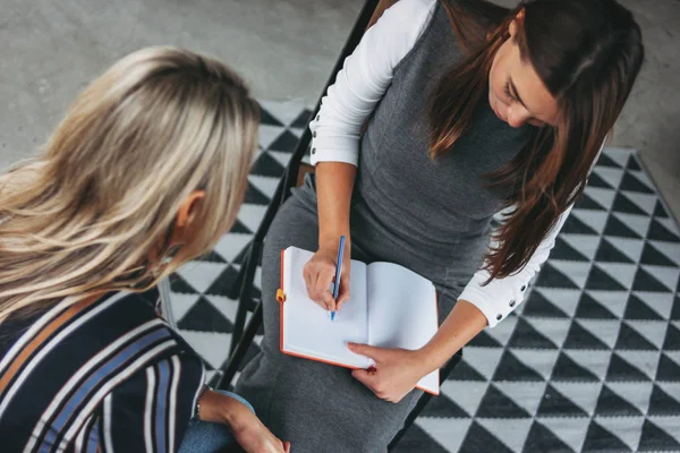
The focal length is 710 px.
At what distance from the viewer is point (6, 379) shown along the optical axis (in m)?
0.71

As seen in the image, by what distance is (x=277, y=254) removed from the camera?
123 cm

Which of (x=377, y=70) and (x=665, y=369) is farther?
(x=665, y=369)

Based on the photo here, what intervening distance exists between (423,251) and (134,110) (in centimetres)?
66

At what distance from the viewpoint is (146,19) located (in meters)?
2.27

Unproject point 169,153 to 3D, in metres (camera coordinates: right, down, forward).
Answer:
(-0.17, -0.07, 0.72)

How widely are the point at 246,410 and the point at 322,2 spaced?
1884 mm

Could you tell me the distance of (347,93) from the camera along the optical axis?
1.20 metres

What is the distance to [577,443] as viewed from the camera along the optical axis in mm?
1742

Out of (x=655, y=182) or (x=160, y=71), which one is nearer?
(x=160, y=71)

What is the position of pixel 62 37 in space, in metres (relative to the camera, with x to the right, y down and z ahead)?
(-0.84, -0.57, 2.15)

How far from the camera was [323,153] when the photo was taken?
1.23m

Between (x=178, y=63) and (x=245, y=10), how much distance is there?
178cm

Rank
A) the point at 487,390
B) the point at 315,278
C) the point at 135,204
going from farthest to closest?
the point at 487,390
the point at 315,278
the point at 135,204

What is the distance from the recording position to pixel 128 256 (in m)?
0.75

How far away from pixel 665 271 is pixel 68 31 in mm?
1960

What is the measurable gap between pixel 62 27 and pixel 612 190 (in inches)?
70.5

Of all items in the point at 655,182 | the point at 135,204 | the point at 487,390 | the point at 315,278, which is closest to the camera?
the point at 135,204

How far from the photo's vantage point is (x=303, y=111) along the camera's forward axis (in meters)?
2.16

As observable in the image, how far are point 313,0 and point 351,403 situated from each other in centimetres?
183

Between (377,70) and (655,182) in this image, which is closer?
(377,70)

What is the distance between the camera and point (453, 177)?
45.1 inches

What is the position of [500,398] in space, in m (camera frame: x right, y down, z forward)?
(0.40, 0.43, 1.78)
